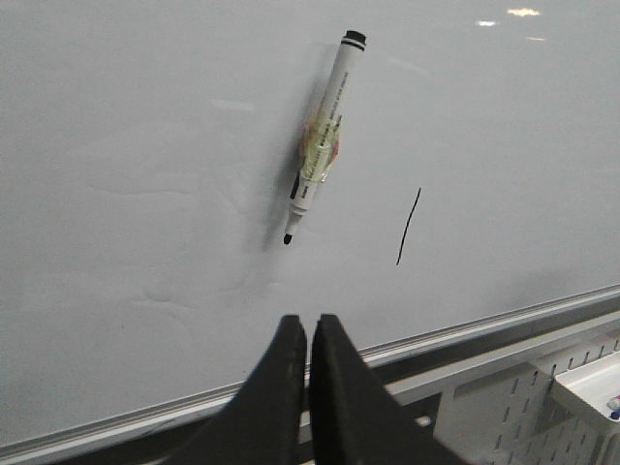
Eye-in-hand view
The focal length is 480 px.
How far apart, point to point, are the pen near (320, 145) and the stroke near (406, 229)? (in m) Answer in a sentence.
The stroke near (406, 229) lies at a distance from the pen near (320, 145) of about 0.125 meters.
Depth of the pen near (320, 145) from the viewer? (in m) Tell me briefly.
The pen near (320, 145) is at a depth of 0.299 meters.
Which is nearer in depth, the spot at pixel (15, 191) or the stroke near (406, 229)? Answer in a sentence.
Between the spot at pixel (15, 191) and the stroke near (406, 229), the one more in the foreground is the spot at pixel (15, 191).
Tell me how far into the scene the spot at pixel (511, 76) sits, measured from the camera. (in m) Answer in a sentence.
The camera sees the spot at pixel (511, 76) at a depth of 0.397 meters.
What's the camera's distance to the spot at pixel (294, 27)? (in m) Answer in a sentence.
The camera sees the spot at pixel (294, 27) at a depth of 0.282 meters.
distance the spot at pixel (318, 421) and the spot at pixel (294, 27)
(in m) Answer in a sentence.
The spot at pixel (294, 27) lies at a distance from the spot at pixel (318, 421) of about 0.241 meters.
